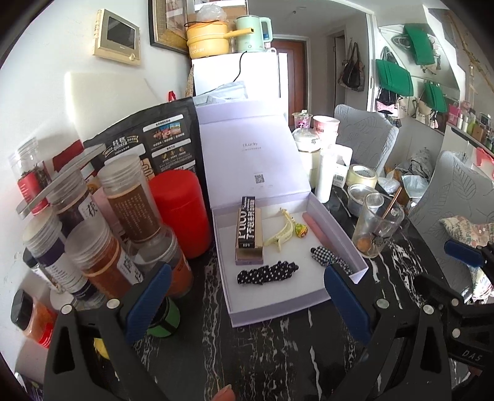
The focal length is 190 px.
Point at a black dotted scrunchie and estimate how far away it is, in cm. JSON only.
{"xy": [267, 273], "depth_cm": 29.3}
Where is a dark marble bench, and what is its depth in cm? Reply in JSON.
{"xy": [278, 349], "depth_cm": 21.3}
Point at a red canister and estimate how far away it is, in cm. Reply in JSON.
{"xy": [182, 213], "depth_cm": 28.3}
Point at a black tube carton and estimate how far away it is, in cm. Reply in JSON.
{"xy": [247, 225], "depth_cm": 30.7}
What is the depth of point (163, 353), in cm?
20.4
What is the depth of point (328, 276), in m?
0.102
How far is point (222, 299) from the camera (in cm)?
28.4
